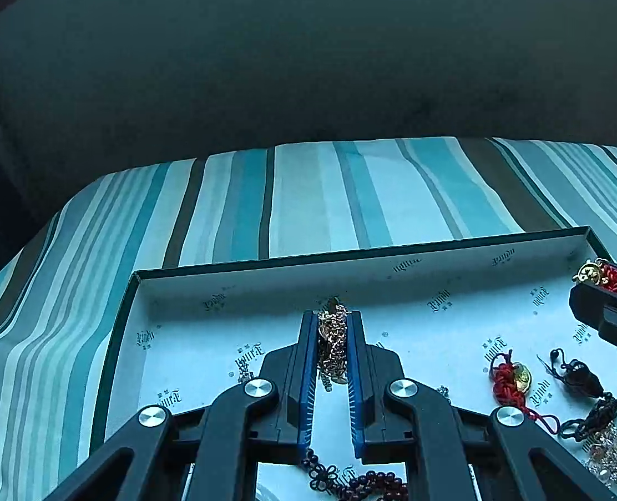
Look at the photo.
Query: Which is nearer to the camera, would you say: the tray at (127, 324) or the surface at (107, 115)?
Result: tray at (127, 324)
